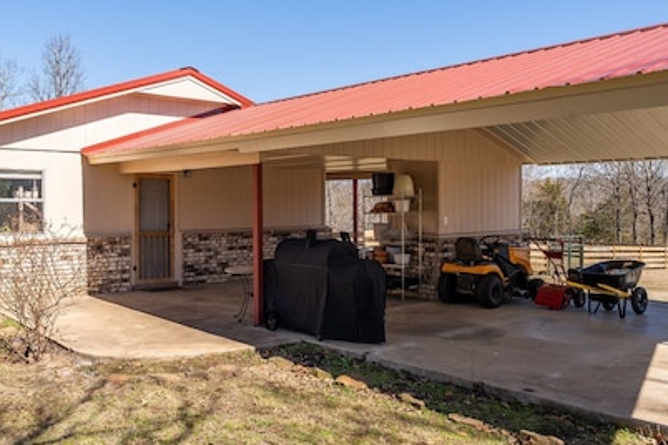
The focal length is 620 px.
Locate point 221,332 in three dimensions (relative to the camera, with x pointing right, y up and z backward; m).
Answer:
(-1.46, -1.43, -7.95)

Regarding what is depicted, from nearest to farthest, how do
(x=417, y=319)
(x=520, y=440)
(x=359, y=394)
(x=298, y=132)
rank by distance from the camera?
(x=520, y=440) < (x=359, y=394) < (x=298, y=132) < (x=417, y=319)

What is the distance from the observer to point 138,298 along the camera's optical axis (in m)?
10.8

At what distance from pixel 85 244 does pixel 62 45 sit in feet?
79.1

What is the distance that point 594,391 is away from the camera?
18.4 feet

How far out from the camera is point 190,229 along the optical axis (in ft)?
40.0

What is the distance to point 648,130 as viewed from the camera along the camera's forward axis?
957 cm

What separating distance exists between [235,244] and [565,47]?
24.2 ft

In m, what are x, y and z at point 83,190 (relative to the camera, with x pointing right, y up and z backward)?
(-4.62, 0.60, -11.06)

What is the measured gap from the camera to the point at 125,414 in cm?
492

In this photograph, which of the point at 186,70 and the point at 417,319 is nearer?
the point at 417,319

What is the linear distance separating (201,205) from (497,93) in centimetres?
823

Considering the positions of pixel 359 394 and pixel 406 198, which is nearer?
pixel 359 394

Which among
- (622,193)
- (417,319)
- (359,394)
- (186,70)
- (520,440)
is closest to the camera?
(520,440)

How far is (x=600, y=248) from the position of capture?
17.9 metres

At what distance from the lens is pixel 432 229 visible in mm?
10917

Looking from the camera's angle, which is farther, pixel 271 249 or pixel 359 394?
pixel 271 249

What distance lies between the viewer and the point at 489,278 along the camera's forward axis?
32.6 feet

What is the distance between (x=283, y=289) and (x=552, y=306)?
4.42m

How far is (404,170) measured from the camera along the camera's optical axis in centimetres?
1122

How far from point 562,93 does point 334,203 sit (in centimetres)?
3502

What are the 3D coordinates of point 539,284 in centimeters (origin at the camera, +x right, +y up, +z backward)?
(340, -103, -1060)

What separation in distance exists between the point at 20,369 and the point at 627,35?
799 centimetres
